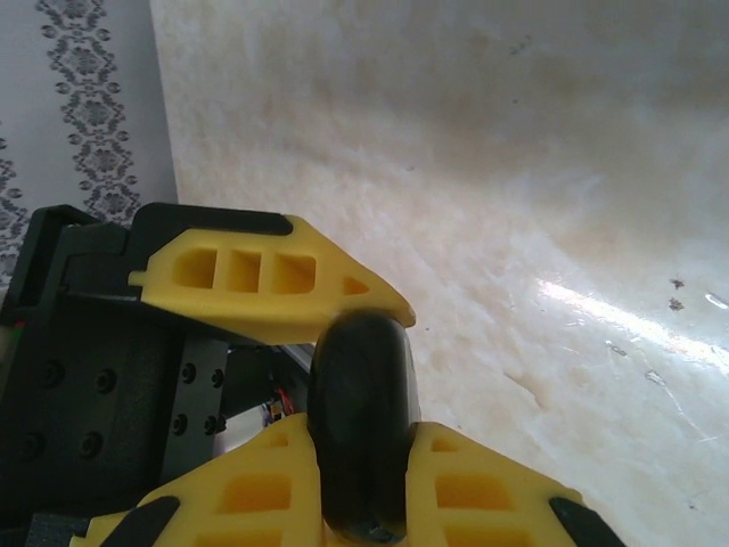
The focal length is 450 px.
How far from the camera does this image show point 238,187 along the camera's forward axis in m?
0.439

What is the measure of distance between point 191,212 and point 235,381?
34.6cm

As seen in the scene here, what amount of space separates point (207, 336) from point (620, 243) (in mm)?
156

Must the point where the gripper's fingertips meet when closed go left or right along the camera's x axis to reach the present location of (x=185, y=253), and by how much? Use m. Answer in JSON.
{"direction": "left", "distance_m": 0.045}

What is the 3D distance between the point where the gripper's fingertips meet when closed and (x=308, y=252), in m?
0.047

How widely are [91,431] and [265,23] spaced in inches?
12.22

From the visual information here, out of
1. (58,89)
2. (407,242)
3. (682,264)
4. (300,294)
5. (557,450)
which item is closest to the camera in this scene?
(300,294)

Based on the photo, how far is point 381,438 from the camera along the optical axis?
0.077 m

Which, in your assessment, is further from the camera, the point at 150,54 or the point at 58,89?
the point at 150,54

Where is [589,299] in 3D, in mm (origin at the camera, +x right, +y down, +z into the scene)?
(94, 9, 187)

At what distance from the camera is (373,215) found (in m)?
0.286

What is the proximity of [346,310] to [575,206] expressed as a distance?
12.5 cm

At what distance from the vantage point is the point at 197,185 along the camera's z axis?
1.746 feet

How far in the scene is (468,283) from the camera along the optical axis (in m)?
0.238

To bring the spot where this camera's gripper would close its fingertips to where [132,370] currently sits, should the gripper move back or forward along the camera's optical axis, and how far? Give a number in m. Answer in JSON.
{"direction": "forward", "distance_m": 0.037}

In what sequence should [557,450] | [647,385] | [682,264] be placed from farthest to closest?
1. [557,450]
2. [647,385]
3. [682,264]

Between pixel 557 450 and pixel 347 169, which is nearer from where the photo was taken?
pixel 557 450

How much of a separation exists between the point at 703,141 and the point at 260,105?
0.311 m

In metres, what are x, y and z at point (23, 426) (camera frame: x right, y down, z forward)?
(-0.079, 0.034, 0.102)

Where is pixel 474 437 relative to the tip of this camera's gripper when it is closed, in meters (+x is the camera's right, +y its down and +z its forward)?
(0.064, 0.059, 0.171)

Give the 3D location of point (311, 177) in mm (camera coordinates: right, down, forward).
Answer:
(-39, -75, 332)

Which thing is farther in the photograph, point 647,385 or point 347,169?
point 347,169

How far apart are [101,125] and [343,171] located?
44.9 cm

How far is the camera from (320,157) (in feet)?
1.038

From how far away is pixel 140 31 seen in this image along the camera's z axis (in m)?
0.565

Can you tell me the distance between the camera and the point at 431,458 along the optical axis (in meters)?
0.074

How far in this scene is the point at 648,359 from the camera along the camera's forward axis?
175mm
